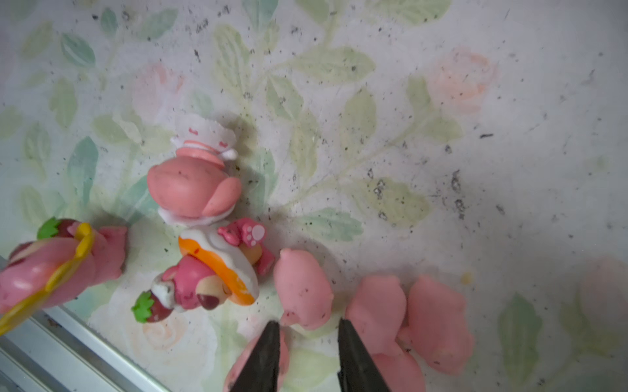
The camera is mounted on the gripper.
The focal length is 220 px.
Range to the printed floor at column 407, row 101 in cm?
16 cm

Range to the spot at pixel column 295, row 147 in cm?
16 cm

Range to the spot at pixel column 273, row 27 in cm?
17 cm

Range to the spot at pixel column 301, row 281 in cm?
13 cm

Range to the spot at pixel column 372, row 42 in cm?
16 cm

Range to the spot at pixel column 145, row 296 in cm?
11 cm

quick check: the spot at pixel column 566, row 302 or the spot at pixel column 103, row 98 closer to cam?
The spot at pixel column 566, row 302

Tell me the distance between the spot at pixel column 273, row 27 and the printed floor at column 407, row 101. In cm, please.
11 cm

